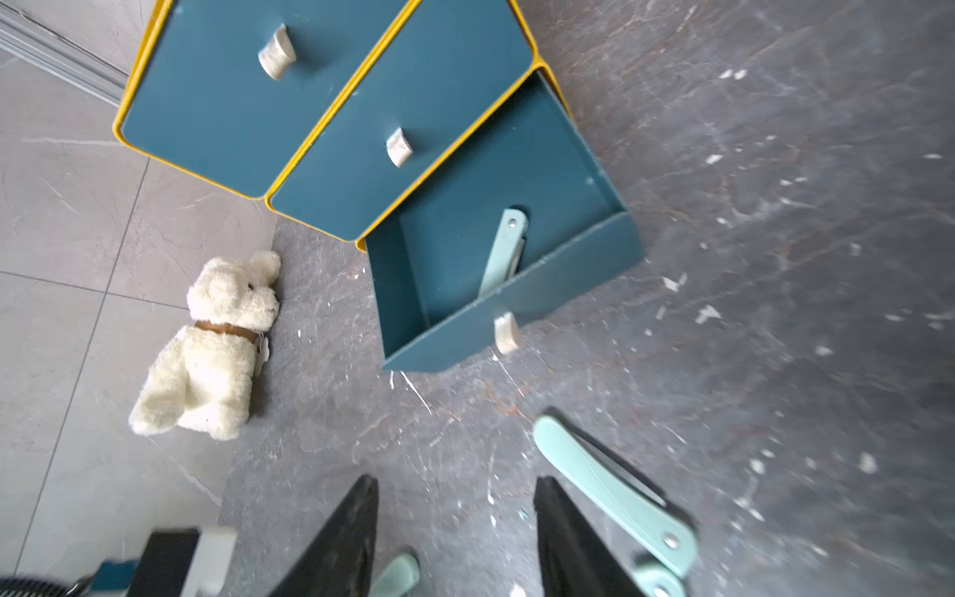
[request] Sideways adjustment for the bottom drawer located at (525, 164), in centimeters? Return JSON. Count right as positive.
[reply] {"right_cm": 5.3}
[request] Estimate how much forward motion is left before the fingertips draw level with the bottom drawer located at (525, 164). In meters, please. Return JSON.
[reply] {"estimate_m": 0.237}
